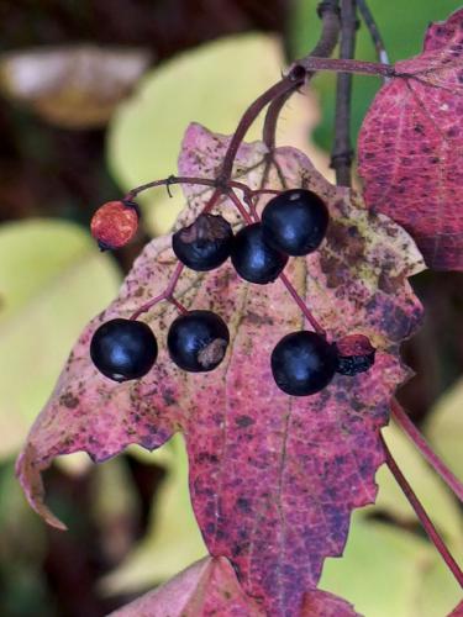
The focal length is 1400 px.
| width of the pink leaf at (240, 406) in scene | 0.05 m |
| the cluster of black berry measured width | 0.03 m |
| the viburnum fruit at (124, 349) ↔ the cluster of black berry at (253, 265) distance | 0.02 m |
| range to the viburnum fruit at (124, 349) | 0.17 m |
